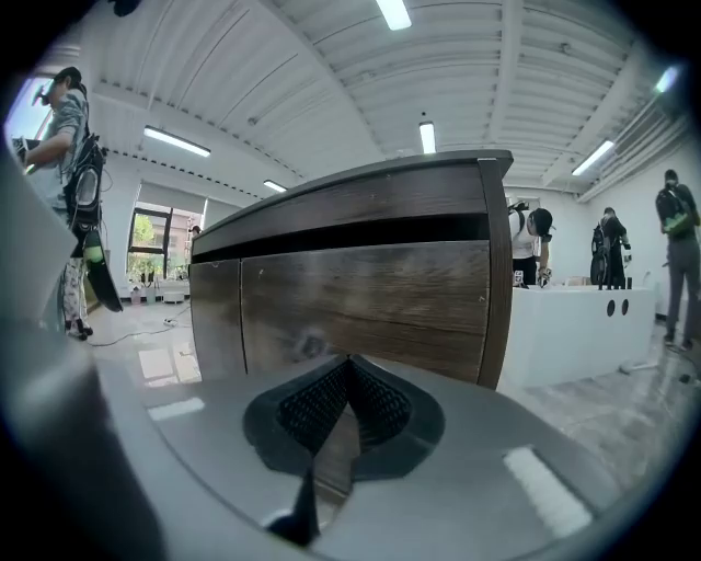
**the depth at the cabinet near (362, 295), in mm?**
Approximately 166 mm.

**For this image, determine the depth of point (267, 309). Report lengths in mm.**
Approximately 241 mm.

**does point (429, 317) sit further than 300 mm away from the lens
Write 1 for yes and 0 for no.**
0

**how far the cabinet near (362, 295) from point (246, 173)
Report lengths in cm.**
Approximately 446.5 cm.

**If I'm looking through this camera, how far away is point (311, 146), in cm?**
Approximately 250.0 cm.

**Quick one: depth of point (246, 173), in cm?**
Approximately 313.8 cm.

